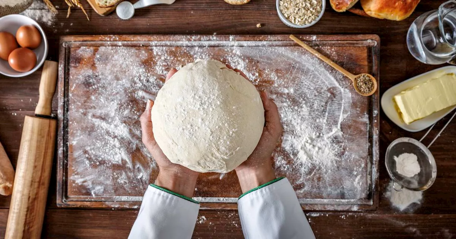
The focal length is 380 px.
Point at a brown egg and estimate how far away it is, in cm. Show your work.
Position in the image: (22, 59)
Edge pixels: (8, 59), (36, 59)
Size in the image = 36 − 8 = 28 px
Physical size ≈ 5.6 cm
Distance = focal length × physical size ÷ size in the image = 380 × 5.6 ÷ 28 = 76.0 cm
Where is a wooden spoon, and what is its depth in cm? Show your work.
Position in the image: (338, 68)
Edge pixels: (289, 36), (376, 90)
Size in the image = √((376 − 289)² + (90 − 36)²) = 102 px
Physical size ≈ 20.7 cm
Distance = focal length × physical size ÷ size in the image = 380 × 20.7 ÷ 102 = 77.1 cm
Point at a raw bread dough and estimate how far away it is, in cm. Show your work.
Position in the image: (207, 117)
Edge pixels: (164, 85), (253, 149)
Size in the image = √((253 − 164)² + (149 − 85)²) = 110 px
Physical size ≈ 17.8 cm
Distance = focal length × physical size ÷ size in the image = 380 × 17.8 ÷ 110 = 61.5 cm
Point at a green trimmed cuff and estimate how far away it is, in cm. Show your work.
Position in the image: (174, 193)
Edge pixels: (149, 184), (198, 203)
Size in the image = √((198 − 149)² + (203 − 184)²) = 53 px
Physical size ≈ 9.6 cm
Distance = focal length × physical size ÷ size in the image = 380 × 9.6 ÷ 53 = 68.8 cm
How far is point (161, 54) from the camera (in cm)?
78.3
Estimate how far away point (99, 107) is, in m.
0.78
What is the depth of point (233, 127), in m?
0.60
